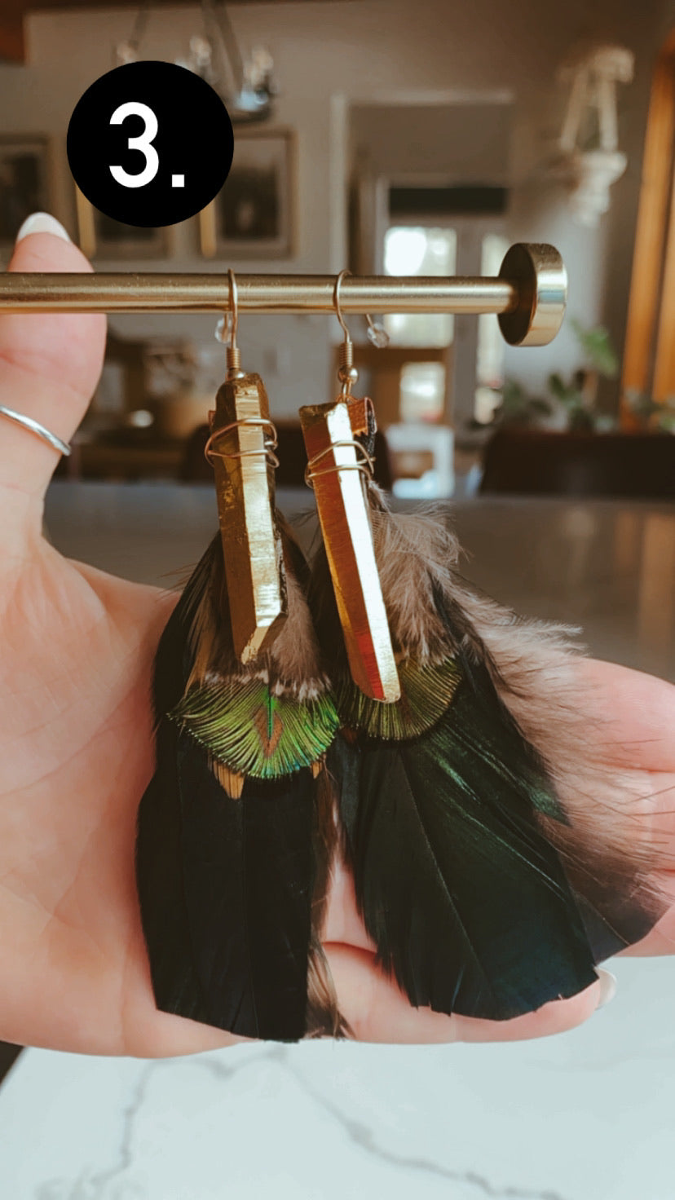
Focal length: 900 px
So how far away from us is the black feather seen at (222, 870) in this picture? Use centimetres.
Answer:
13.8
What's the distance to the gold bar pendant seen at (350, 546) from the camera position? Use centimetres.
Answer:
12.3
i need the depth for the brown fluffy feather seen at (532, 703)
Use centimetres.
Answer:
14.3
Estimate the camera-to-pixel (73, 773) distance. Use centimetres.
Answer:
14.3
